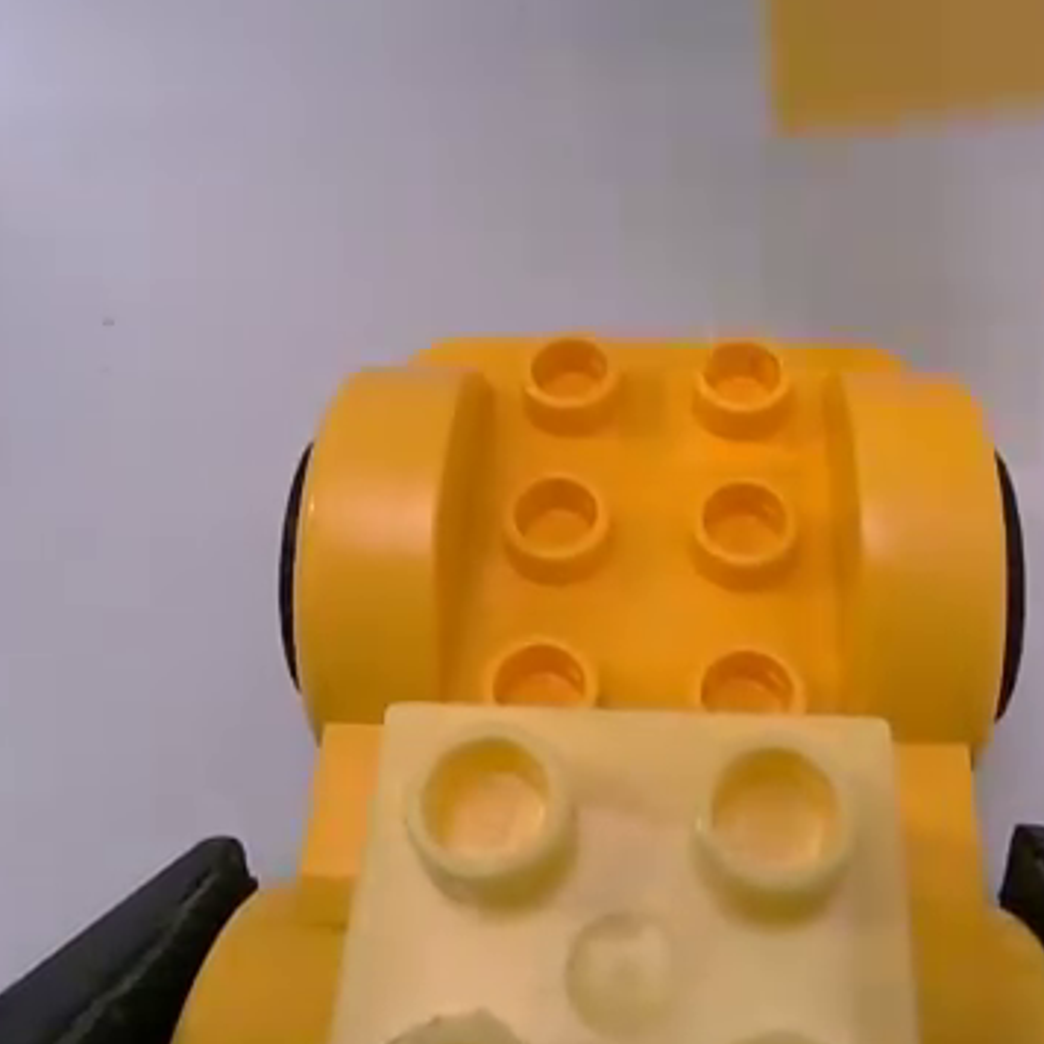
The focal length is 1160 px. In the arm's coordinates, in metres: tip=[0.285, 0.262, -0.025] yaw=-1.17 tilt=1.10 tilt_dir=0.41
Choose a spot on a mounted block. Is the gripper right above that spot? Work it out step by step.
Mounted block: at (620, 936)
Spot straight below the gripper: (630, 901)
Offset right in the image: about 0.000 m
Offset up in the image: about -0.011 m
Image right, in the arm's axes = (cos(yaw), sin(yaw)) = (cos(-1.17), sin(-1.17)) = (0.390, -0.921)
Image up, in the arm's axes = (-sin(yaw), cos(yaw)) = (0.921, 0.390)
Move = offset right * image right + offset up * image up = 0.000 * (0.390, -0.921) + (-0.011) * (0.921, 0.390) = (-0.010, -0.004) m
Goal = tip + move = (0.285, 0.262) + (-0.010, -0.004) = (0.275, 0.258) m
Distance to move = sqrt((-0.010)^2 + (-0.004)^2) = 0.011 m
Lined up (within 0.02 m)? 0.011 < 0.02, so yes
